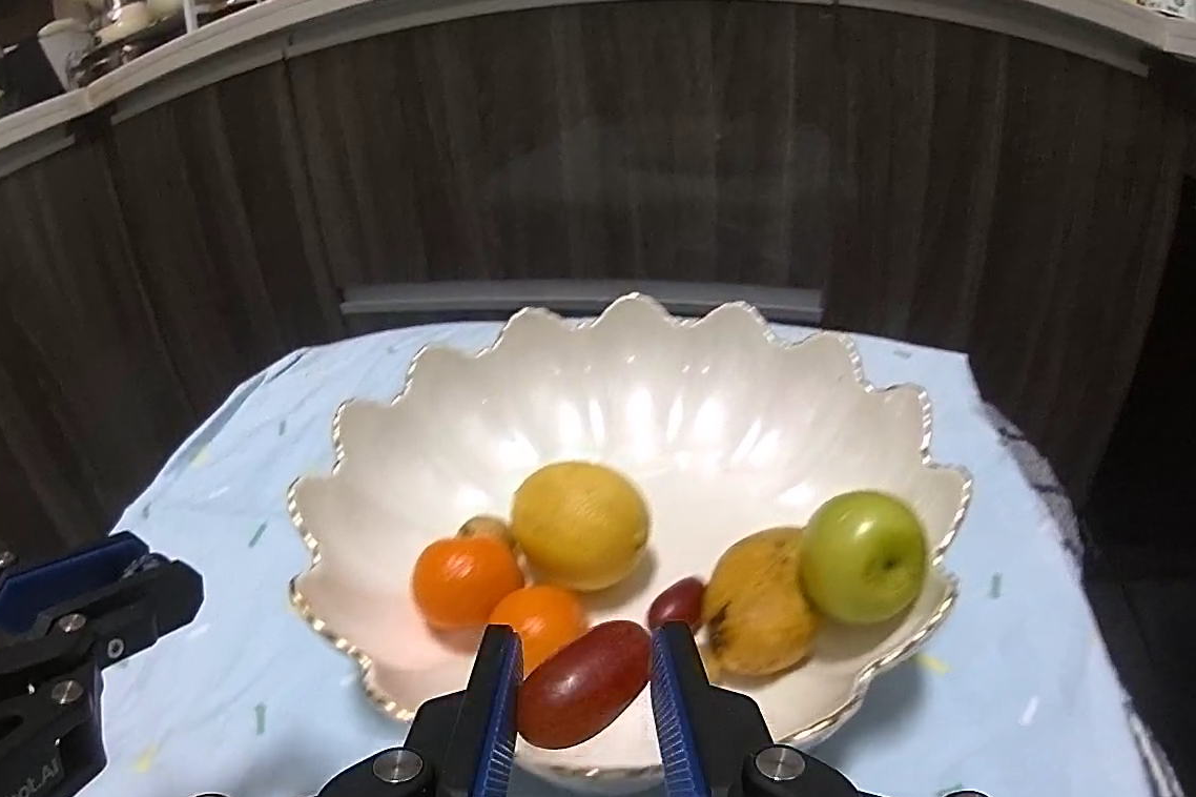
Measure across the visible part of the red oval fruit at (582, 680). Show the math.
Real span ≈ 1.6 cm
Opposite edges: (559, 651), (613, 720)
Span in pixels = sqrt((613 - 559)^2 + (720 - 651)^2) = 88 px
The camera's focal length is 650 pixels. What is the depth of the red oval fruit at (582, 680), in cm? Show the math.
Depth = focal length * real span / span in pixels = 650 * 1.6 / 88 = 11.8 cm
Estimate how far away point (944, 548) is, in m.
0.211
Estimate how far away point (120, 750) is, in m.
0.218
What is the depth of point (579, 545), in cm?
25.1
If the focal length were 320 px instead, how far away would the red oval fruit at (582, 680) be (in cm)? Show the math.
Depth = focal length * real span / span in pixels = 320 * 1.6 / 88 = 5.8 cm
